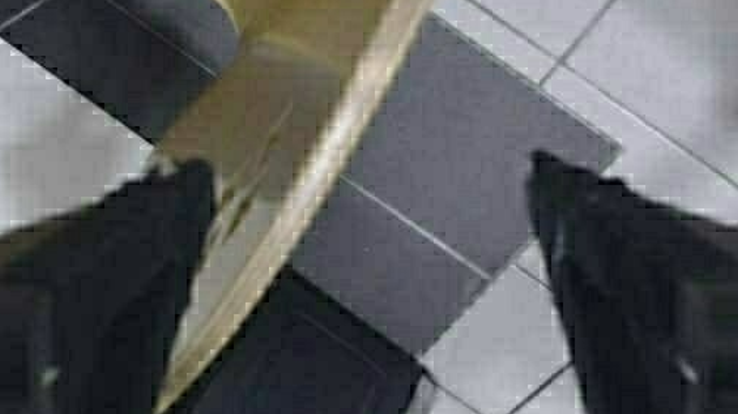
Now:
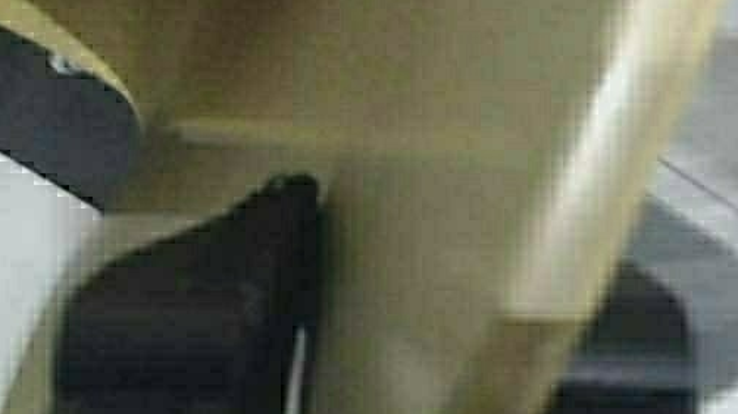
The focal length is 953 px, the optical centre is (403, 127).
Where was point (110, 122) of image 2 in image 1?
[182, 75]
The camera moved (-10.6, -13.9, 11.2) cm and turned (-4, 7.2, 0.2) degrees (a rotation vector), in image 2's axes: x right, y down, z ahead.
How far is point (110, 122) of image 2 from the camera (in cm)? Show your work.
Match in image 1: (182, 75)
Lens distortion: small
With the camera's turn undone = (182, 75) rotated by (4, -7.2, -0.2) degrees = (49, 6)
Disparity in y = 6 − 122 = -116 px
Pixels from centre = 6 − 127 = -121 px
Depth = (focal length × move down − pixels from centre × move ahead) ÷ disparity = (953 × (-13.9) − (-121) × 11.2) ÷ (-116) = (-13246.7 − (-1355.2)) ÷ (-116) = -11891.5 ÷ (-116) = 102.5 cm
